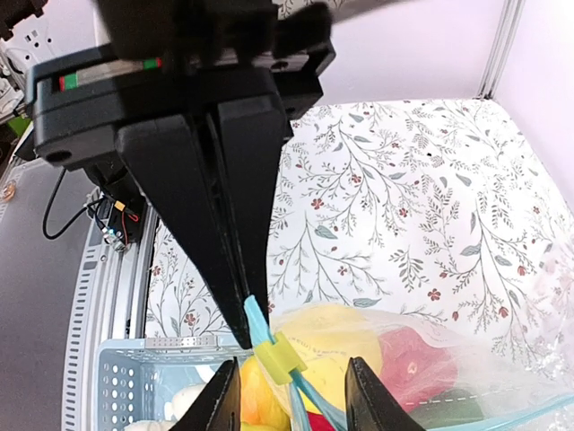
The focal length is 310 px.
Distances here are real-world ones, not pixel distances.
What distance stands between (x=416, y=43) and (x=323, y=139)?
29.4 centimetres

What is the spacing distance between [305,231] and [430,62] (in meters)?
0.469

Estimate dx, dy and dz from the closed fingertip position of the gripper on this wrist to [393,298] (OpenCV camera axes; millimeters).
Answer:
(128, 53, 260)

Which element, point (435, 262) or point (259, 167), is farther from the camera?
point (435, 262)

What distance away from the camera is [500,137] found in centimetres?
49.0

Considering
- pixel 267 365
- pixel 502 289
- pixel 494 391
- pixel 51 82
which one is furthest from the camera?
pixel 502 289

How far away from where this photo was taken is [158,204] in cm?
7.4

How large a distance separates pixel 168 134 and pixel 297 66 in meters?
0.055

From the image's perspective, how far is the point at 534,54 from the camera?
1.351 ft

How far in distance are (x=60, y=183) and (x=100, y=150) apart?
2.075ft

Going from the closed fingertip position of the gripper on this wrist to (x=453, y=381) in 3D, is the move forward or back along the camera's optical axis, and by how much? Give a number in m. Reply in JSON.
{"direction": "forward", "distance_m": 0.173}

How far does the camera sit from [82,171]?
54.6 centimetres

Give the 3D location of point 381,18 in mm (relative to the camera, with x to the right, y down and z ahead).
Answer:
(174, -364, 474)

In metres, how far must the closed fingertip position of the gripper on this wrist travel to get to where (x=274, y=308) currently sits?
0.277

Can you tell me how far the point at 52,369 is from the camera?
12.67 inches

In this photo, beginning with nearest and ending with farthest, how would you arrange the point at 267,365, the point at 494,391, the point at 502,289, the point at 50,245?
the point at 267,365, the point at 494,391, the point at 502,289, the point at 50,245

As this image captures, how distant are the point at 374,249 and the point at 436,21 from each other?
46.9cm

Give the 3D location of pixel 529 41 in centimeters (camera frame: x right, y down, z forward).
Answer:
(48.5, -34.5, 41.2)

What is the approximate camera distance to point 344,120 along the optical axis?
542mm

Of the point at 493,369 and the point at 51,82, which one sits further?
the point at 493,369

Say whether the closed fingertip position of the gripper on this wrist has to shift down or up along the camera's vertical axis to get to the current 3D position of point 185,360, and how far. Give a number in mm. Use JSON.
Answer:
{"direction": "down", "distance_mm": 114}

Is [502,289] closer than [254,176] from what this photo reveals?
No

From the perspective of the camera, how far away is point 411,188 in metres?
0.443

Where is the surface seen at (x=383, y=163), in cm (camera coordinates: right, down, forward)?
(15.4, -8.0, 47.4)

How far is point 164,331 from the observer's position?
0.355m

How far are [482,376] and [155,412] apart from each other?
0.393 metres

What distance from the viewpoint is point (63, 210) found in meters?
0.490
